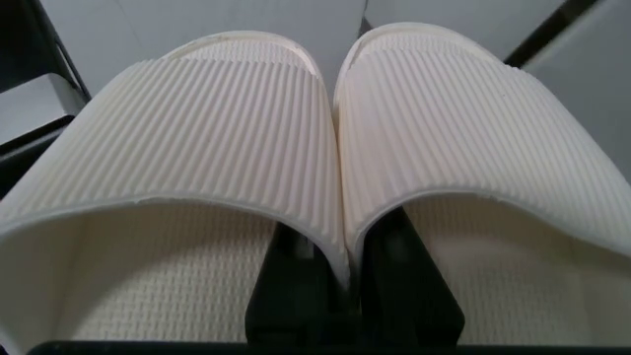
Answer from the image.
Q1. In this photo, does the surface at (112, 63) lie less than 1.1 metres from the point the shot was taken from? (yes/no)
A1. yes

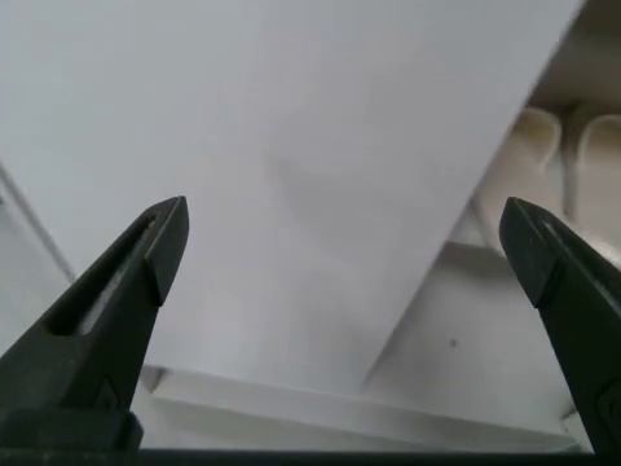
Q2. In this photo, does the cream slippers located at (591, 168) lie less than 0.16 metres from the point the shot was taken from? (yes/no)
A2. no

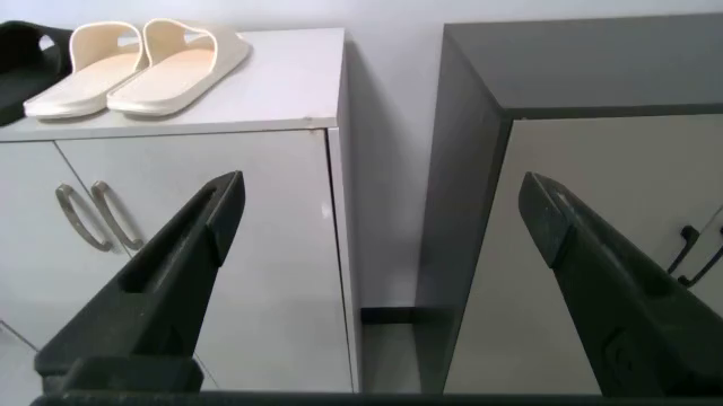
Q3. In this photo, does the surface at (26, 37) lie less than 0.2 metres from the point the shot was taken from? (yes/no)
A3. no

